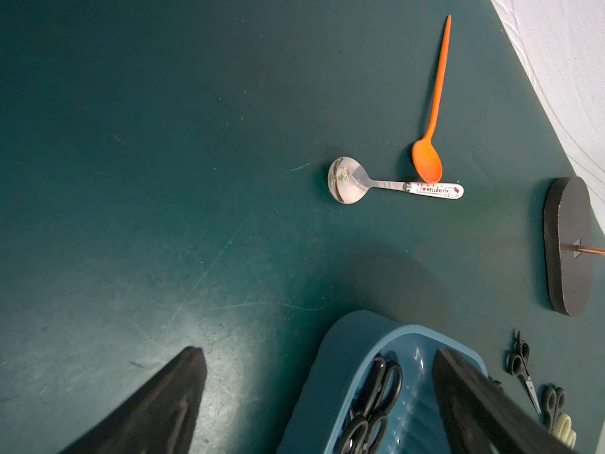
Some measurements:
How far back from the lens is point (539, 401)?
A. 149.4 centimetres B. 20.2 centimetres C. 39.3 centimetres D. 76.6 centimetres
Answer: C
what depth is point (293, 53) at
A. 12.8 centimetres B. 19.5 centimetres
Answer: B
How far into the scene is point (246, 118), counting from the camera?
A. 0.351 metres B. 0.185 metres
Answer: B
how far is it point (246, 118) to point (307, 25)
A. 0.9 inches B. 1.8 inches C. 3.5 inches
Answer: C
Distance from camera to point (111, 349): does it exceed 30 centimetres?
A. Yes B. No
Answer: B
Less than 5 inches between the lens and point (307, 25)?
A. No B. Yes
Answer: A
